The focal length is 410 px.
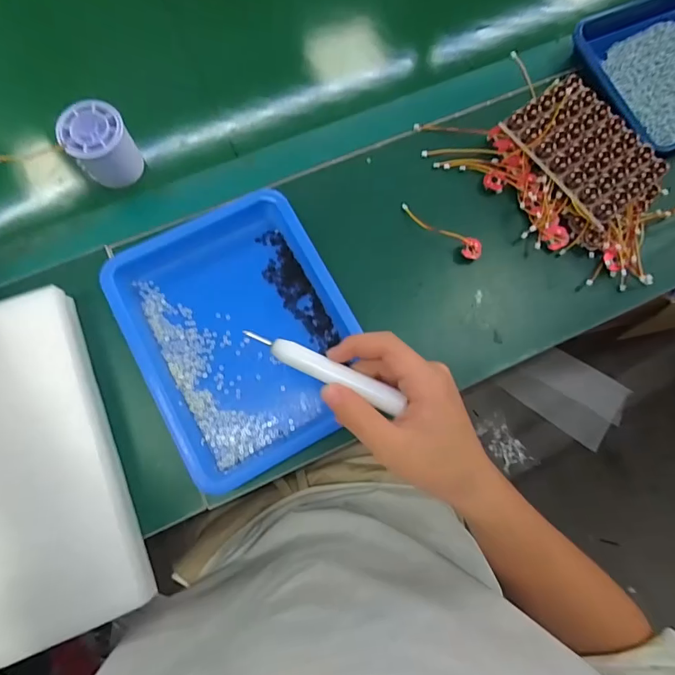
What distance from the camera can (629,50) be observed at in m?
0.451

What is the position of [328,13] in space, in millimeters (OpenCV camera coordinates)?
(-50, -1765, 2232)

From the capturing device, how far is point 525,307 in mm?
390

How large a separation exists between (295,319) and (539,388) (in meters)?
1.004

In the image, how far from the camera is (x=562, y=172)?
37.6 cm

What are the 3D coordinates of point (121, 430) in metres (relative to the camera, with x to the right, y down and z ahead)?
(-0.183, 0.079, 0.349)

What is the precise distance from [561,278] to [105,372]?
1.413ft

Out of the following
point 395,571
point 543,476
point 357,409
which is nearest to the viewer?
point 357,409

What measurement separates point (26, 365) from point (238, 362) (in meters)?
0.156

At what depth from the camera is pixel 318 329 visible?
0.367m

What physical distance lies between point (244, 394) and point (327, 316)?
100mm

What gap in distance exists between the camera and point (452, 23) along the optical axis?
2.016m

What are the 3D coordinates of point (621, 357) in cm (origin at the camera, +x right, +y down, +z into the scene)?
(88.2, 6.3, 127.4)

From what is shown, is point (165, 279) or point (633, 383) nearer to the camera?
point (165, 279)

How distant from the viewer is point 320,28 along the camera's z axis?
228.8 cm

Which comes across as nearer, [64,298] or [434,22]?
[64,298]

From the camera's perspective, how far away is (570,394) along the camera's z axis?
3.643ft

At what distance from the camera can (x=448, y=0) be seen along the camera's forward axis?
197.9cm

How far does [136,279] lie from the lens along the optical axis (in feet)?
1.187

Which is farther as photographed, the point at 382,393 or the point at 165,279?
the point at 165,279

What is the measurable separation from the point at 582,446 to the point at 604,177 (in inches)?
36.58

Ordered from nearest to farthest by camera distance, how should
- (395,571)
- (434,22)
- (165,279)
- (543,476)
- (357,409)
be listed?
(357,409) → (395,571) → (165,279) → (543,476) → (434,22)

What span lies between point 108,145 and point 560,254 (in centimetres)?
42.4
